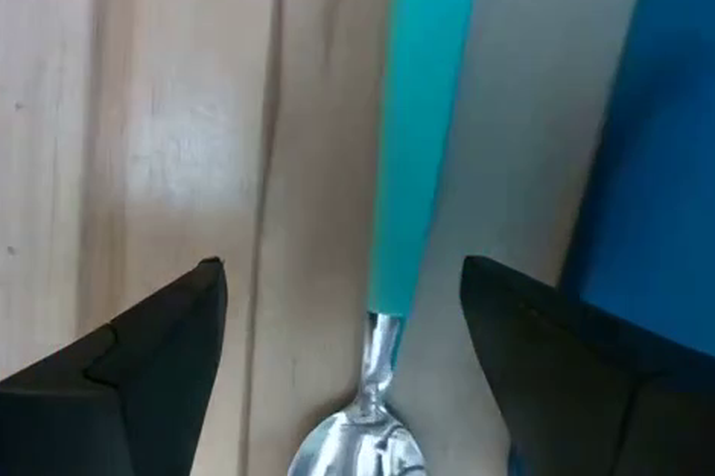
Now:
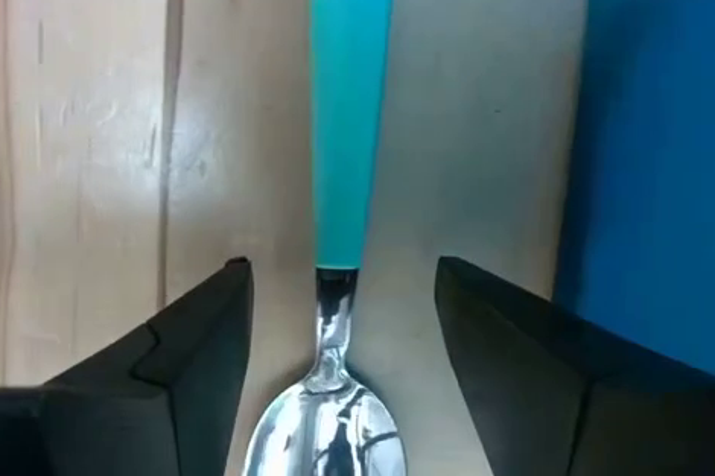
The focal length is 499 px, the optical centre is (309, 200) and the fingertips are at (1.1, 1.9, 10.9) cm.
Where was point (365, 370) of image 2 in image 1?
[402, 406]
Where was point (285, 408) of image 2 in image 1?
[328, 437]
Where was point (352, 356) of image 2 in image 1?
[391, 393]
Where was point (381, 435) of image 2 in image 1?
[411, 467]
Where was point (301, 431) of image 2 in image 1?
[341, 460]
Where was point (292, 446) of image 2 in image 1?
[332, 473]
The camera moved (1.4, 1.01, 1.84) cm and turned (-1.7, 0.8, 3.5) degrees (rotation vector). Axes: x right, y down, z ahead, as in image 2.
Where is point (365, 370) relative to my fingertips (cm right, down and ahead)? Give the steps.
In image 1: (402, 406)
Lens distortion: small
Corrected for the turn = (402, 406) rotated by (1.7, -0.8, -3.5) degrees = (406, 383)
Disparity in x = 406 − 365 = 41 px
Pixels from centre = 406 − 309 = 97 px
Depth = (focal length × move right − pixels from centre × move ahead) / disparity = (499 × 1.4 − 97 × 1.84) / 41 = (698.6 − 178.48) / 41 = 520.12 / 41 = 12.7 cm
Right of the camera = (x − centre x) × depth / focal length = (365 − 309) × 12.7 / 499 = 1.4 cm
Down from the camera = (y − centre y) × depth / focal length = (370 − 200) × 12.7 / 499 = 4.3 cm
From the fingertips = (right, down, depth) − fingertips = (1.4, 4.3, 12.7) − (1.1, 1.9, 10.9) = (0.3, 2.4, 1.8) cm
Between the fingers? no
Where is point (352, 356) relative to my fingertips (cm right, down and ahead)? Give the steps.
In image 1: (391, 393)
Lens distortion: small
Corrected for the turn = (391, 393) rotated by (1.7, -0.8, -3.5) degrees = (394, 371)
Disparity in x = 394 − 352 = 42 px
Pixels from centre = 394 − 309 = 85 px
Depth = (focal length × move right − pixels from centre × move ahead) / disparity = (499 × 1.4 − 85 × 1.84) / 42 = (698.6 − 156.4) / 42 = 542.2 / 42 = 12.9 cm
Right of the camera = (x − centre x) × depth / focal length = (352 − 309) × 12.9 / 499 = 1.1 cm
Down from the camera = (y − centre y) × depth / focal length = (356 − 200) × 12.9 / 499 = 4.0 cm
From the fingertips = (right, down, depth) − fingertips = (1.1, 4.0, 12.9) − (1.1, 1.9, 10.9) = (0.0, 2.1, 2.0) cm
Between the fingers? no
